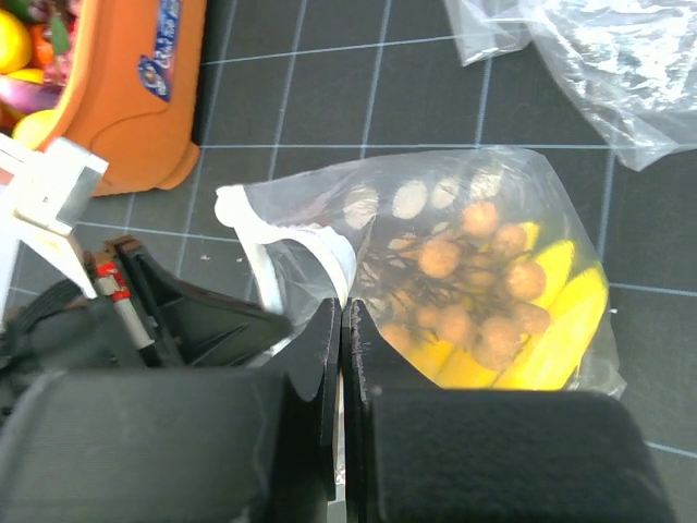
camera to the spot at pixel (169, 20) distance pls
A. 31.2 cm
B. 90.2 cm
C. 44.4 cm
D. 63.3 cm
C
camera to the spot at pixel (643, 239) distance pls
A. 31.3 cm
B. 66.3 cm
A
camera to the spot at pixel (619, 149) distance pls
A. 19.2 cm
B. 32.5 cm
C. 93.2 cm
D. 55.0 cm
B
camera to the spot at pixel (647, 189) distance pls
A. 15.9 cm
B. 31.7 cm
B
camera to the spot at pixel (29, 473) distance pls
3.0 cm
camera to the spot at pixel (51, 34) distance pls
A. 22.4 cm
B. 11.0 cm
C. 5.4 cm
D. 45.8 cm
D
